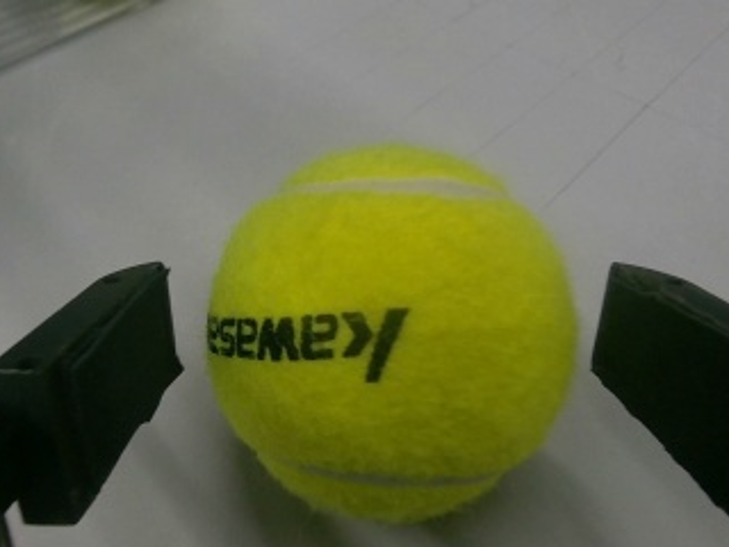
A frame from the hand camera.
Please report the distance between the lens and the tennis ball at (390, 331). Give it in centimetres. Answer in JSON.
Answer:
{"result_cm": 6.6}
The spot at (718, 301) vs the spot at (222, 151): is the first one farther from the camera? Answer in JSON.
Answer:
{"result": false}
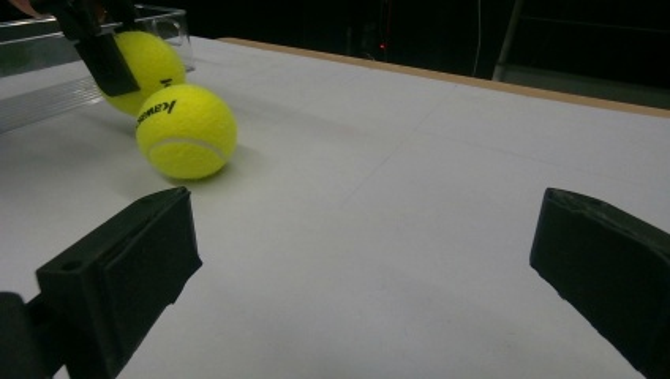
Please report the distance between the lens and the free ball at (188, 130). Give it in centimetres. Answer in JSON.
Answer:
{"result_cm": 21.5}
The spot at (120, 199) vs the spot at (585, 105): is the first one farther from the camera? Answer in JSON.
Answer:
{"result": false}
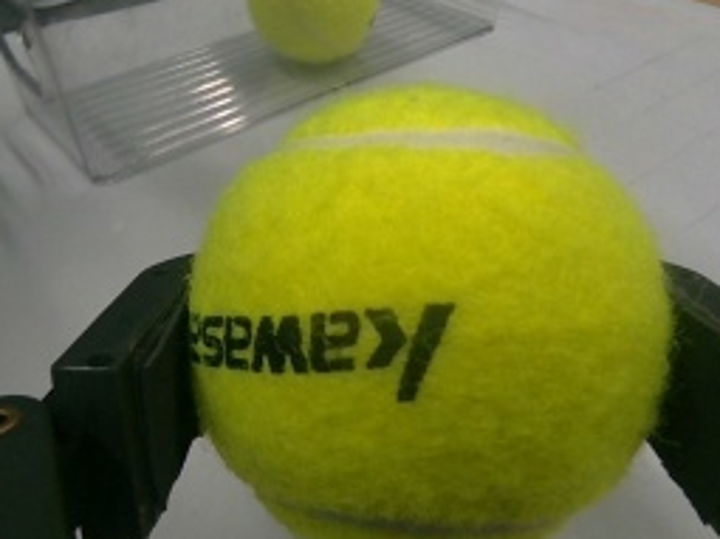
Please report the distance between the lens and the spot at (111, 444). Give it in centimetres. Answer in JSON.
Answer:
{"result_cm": 6.6}
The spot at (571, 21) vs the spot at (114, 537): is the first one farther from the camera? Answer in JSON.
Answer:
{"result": true}
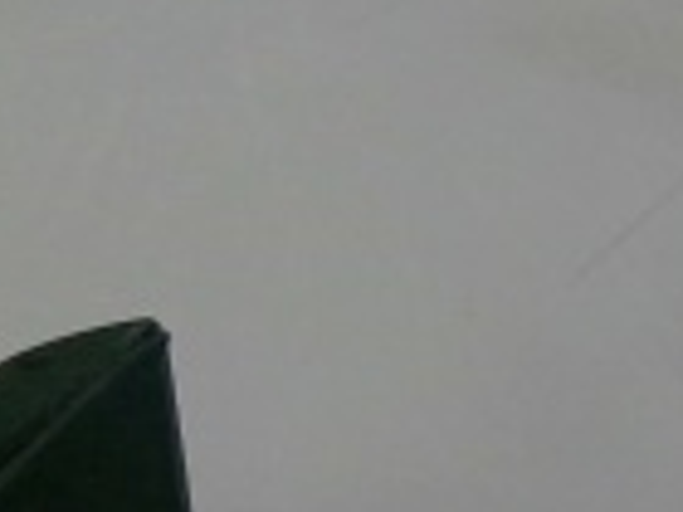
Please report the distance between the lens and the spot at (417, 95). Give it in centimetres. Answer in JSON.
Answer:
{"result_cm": 28.5}
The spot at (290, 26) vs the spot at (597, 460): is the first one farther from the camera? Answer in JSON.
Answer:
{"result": true}
